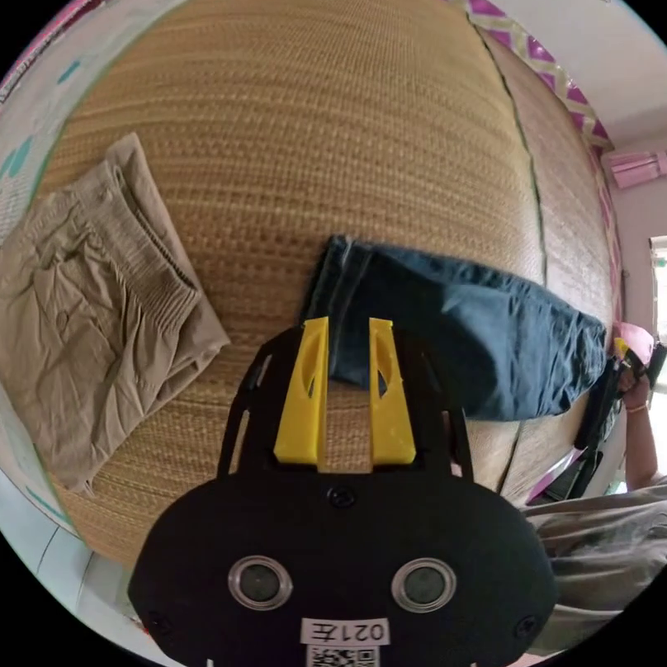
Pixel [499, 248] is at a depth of 36 cm.
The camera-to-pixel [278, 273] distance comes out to 27 cm.
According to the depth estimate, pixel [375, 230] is 29 cm from the camera.
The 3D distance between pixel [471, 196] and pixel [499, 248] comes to 11 cm.
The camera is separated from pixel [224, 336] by 26 cm.
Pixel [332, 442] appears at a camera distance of 30 cm.
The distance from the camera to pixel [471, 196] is 33 cm.
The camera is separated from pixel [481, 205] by 34 cm.
